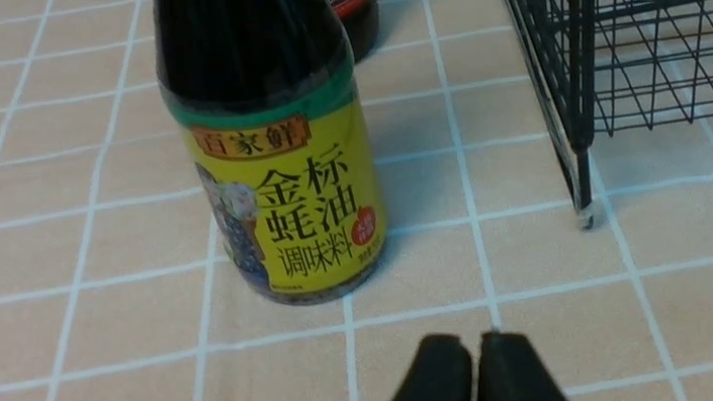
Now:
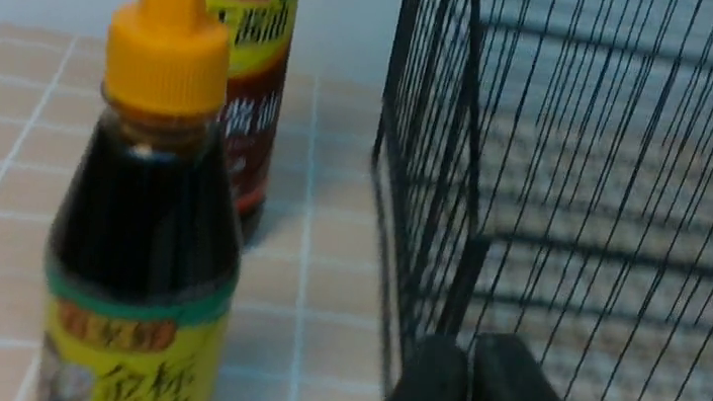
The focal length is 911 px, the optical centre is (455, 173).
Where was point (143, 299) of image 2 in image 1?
[263, 102]
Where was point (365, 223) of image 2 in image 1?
out of view
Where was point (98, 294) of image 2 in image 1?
[219, 111]
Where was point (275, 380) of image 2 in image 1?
[437, 155]
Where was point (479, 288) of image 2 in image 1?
[616, 8]
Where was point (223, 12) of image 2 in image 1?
out of view
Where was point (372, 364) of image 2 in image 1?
[533, 113]
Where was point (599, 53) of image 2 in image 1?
out of view
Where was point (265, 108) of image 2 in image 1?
out of view
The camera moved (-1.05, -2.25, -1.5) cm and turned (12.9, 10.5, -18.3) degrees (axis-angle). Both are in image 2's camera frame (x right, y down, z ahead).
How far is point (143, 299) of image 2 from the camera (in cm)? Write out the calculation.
Same point in image 1: (263, 102)
Lens distortion: small
Without the rotation = (263, 102) rotated by (-12.9, -10.5, 18.3) degrees = (83, 219)
Shift in y = 219 − 299 = -80 px
Pixels from centre = 219 − 173 = 46 px
Depth = (focal length × move down − pixels from centre × move ahead) / shift = (911 × (-2.25) − 46 × (-1.5)) / (-80) = (-2049.75 − (-69)) / (-80) = -1980.75 / (-80) = 24.8 cm
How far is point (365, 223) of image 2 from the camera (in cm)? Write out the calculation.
Same point in image 1: out of view, so can't triangulate
Depth by eye ≈ 47.1 cm
